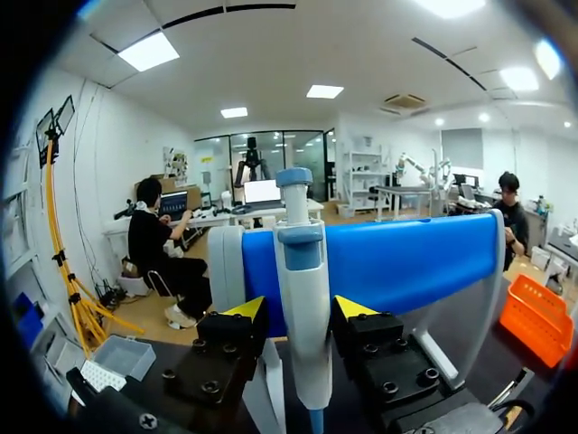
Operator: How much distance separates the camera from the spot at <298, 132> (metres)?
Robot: 5.356m
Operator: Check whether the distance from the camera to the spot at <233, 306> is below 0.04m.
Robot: no
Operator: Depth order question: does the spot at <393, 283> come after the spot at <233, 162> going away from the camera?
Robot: no
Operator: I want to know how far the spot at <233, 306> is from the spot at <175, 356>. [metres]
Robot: 0.323m
